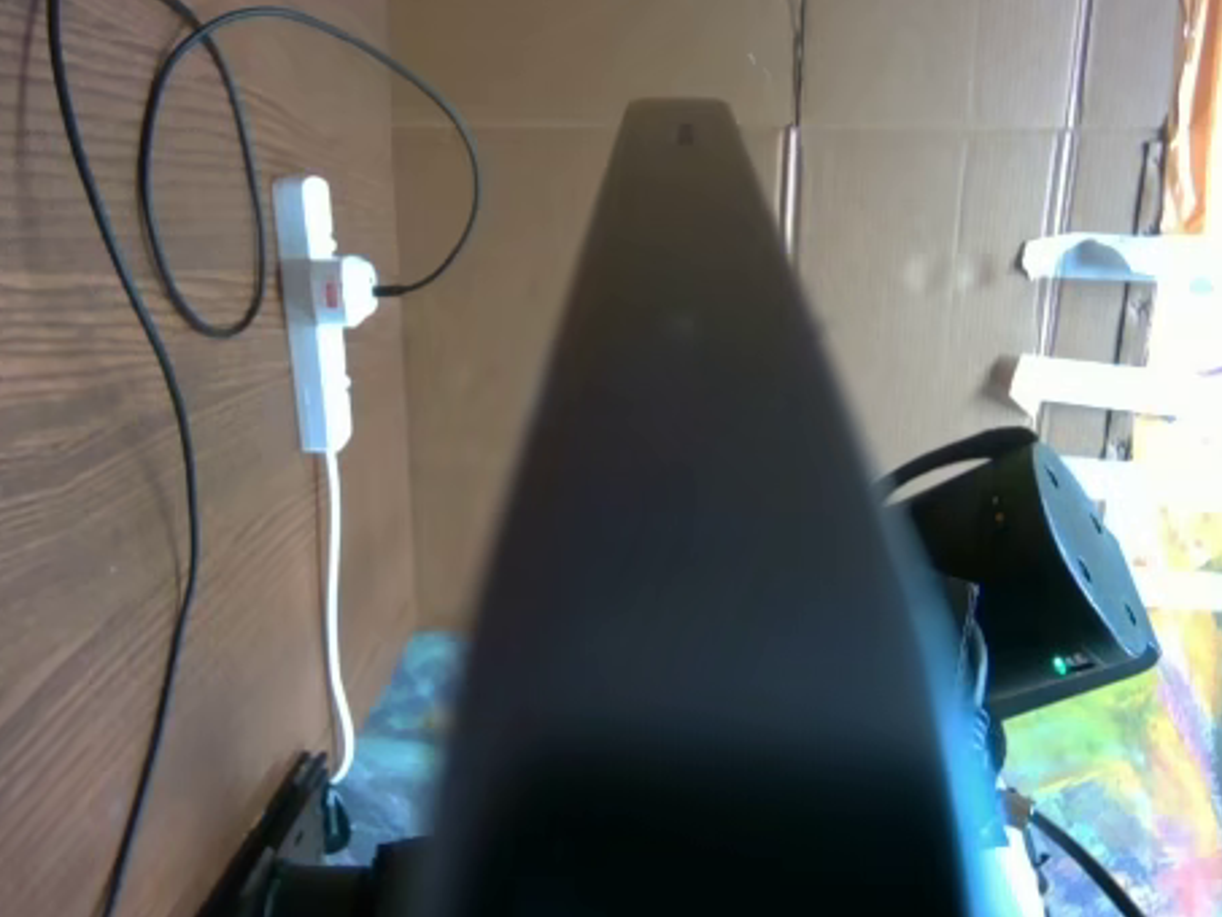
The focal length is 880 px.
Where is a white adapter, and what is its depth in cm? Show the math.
Position in the image: (327, 281)
Opposite edges: (316, 176), (347, 439)
Span in the image = √((347 - 316)² + (439 - 176)²) = 265 px
Actual span ≈ 20.3 cm
Depth = focal length × actual span / span in the image = 880 × 20.3 / 265 = 67.4 cm
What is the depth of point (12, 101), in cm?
35.5
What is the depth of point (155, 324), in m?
0.47
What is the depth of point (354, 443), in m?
0.82
